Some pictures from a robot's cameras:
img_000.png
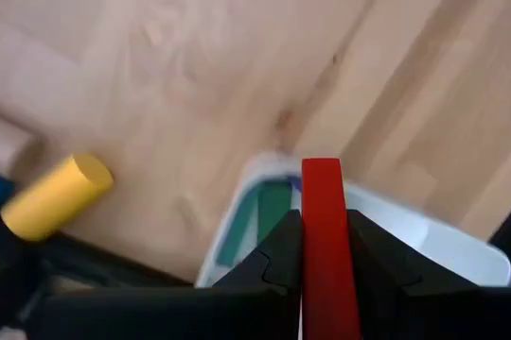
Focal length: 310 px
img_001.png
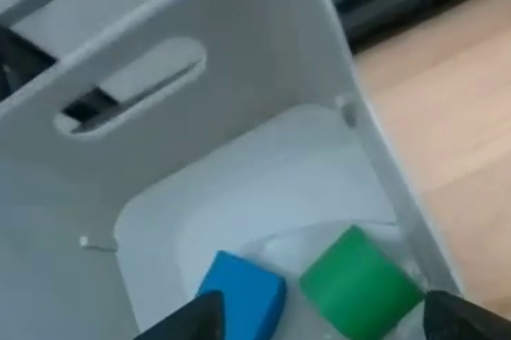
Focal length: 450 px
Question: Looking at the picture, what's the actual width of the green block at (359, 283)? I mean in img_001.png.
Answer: 3.6 cm.

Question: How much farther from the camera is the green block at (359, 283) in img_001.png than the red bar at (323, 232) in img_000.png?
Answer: 5.9 cm.

